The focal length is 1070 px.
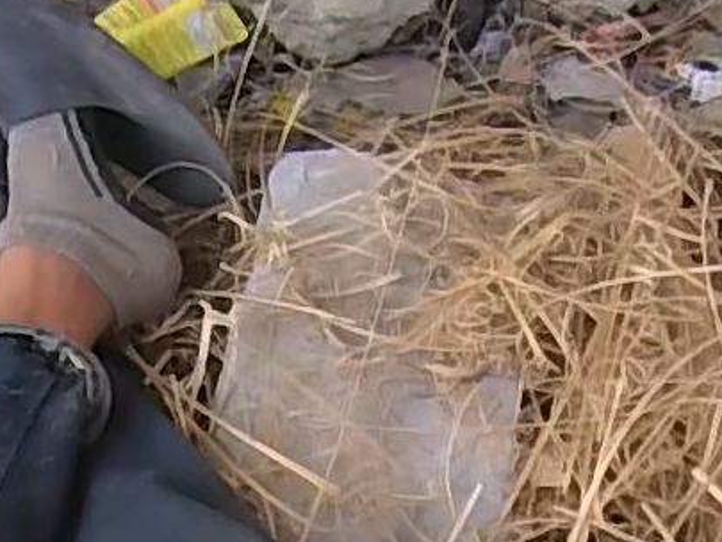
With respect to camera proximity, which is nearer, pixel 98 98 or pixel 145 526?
pixel 145 526

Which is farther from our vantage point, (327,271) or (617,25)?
(617,25)

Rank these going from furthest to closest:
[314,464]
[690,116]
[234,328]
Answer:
[690,116] → [234,328] → [314,464]

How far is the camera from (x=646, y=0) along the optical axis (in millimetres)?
1061

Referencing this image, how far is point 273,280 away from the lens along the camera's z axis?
2.432 feet

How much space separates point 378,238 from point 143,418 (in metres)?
0.207

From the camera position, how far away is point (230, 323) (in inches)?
27.55

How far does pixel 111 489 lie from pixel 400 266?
25.7cm

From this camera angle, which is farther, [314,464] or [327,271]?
[327,271]

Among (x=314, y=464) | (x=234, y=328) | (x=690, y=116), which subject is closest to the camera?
(x=314, y=464)

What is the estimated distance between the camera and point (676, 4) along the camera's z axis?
3.497ft

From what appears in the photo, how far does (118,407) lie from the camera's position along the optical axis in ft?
2.097

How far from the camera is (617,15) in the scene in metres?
1.041

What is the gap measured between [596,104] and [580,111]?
0.016 meters

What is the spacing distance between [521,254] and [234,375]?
0.678ft

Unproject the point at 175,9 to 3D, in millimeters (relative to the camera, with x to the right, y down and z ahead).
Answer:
(-174, -246, 998)

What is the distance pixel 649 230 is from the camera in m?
0.752

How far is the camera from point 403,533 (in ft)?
2.163

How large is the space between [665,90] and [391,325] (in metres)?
0.438

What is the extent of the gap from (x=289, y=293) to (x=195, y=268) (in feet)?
0.385

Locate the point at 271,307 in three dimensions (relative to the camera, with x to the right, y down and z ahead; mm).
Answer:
(-61, 25, 729)

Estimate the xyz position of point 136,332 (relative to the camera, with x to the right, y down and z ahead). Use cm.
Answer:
(-16.0, 4.4, 76.2)

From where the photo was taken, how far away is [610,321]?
2.313 feet
